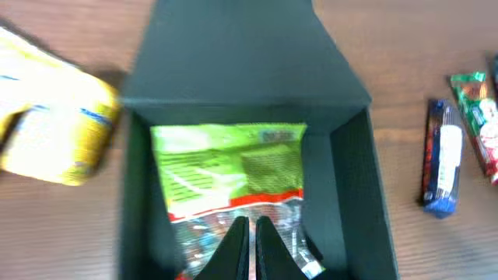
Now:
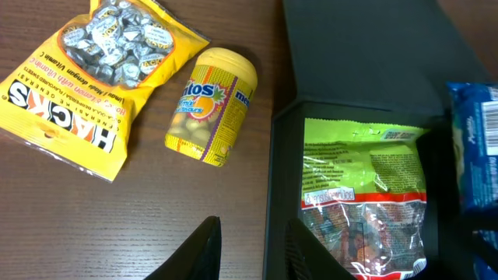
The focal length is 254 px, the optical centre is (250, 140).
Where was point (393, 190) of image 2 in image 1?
[270, 190]
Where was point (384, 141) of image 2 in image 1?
[264, 143]
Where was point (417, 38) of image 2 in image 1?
[279, 40]
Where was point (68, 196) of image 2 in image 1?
out of view
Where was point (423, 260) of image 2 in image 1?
[314, 264]
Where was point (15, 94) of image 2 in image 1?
out of view
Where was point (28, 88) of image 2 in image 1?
out of view
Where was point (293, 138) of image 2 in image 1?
[134, 145]
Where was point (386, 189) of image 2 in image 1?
[260, 190]
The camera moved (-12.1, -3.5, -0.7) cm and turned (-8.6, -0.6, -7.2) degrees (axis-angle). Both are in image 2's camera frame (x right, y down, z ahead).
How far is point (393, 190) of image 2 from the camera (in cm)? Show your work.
Same point in image 1: (270, 190)
Lens distortion: small
Corrected for the turn = (270, 190) rotated by (8.6, 0.6, 7.2) degrees = (268, 154)
Disparity in x = 268 - 393 = -125 px
Pixels from centre = 268 - 250 = 18 px
Depth = (focal length * move right - pixels from centre * move ahead) / disparity = (254 * (-12.1) - 18 * (-0.7)) / (-125) = (-3073.4 - (-12.6)) / (-125) = -3060.8 / (-125) = 24.5 cm
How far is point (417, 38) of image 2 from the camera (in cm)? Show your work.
Same point in image 1: (279, 40)
Lens distortion: small
Corrected for the turn = (279, 40) rotated by (8.6, 0.6, 7.2) degrees = (300, -2)
Disparity in x = 300 - 417 = -117 px
Pixels from centre = 300 - 250 = 50 px
Depth = (focal length * move right - pixels from centre * move ahead) / disparity = (254 * (-12.1) - 50 * (-0.7)) / (-117) = (-3073.4 - (-35)) / (-117) = -3038.4 / (-117) = 26.0 cm
